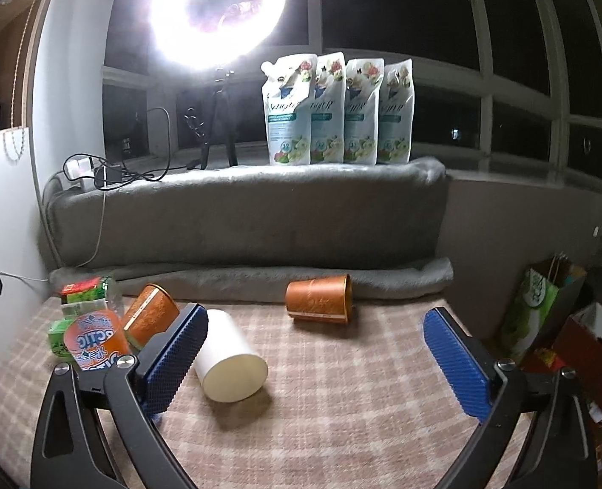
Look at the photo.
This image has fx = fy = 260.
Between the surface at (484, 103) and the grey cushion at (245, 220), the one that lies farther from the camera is the surface at (484, 103).
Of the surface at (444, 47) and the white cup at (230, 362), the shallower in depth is the white cup at (230, 362).
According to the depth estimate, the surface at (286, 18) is 82.5 cm from the camera.
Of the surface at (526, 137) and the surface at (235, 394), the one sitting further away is the surface at (526, 137).
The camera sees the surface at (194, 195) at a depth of 38.8 cm.
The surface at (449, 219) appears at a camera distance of 40.2 cm.
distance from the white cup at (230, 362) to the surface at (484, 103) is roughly 148.3 cm
